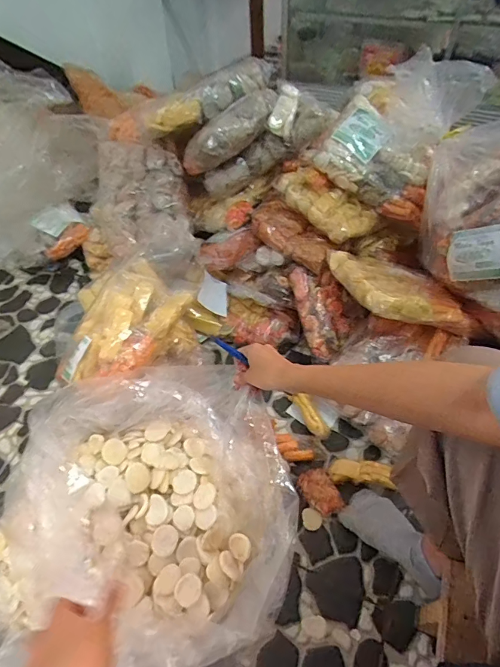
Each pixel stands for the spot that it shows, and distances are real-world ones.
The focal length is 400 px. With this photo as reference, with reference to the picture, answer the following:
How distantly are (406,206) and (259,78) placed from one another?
1.312ft

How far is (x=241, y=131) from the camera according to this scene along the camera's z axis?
30.36 inches

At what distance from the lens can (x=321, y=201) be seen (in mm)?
797

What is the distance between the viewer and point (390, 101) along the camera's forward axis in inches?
27.42

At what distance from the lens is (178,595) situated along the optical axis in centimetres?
48.6

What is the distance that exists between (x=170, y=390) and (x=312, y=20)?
1.24m

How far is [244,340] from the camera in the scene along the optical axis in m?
0.88

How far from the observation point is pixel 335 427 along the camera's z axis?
2.537 feet

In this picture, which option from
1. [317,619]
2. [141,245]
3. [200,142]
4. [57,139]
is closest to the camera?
[317,619]

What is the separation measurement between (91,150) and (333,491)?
3.331ft

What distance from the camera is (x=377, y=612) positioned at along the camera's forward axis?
58.8 cm

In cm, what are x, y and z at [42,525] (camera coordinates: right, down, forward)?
(-25.4, 23.5, 48.8)

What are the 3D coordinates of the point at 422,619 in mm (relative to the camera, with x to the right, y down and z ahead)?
(233, 385, 538)

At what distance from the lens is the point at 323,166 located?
30.49 inches

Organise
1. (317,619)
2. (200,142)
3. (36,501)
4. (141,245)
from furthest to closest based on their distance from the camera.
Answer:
(141,245) > (200,142) > (317,619) > (36,501)

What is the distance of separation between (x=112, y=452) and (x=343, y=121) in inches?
28.05

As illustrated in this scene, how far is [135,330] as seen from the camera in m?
0.72

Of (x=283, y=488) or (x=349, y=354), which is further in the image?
(x=349, y=354)

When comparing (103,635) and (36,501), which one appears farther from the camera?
(36,501)

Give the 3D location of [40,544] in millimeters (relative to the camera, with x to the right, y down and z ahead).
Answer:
(-253, 255, 483)

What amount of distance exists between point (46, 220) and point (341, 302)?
0.76m

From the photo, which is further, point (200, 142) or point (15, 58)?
point (15, 58)

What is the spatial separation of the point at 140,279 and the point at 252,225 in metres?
0.26
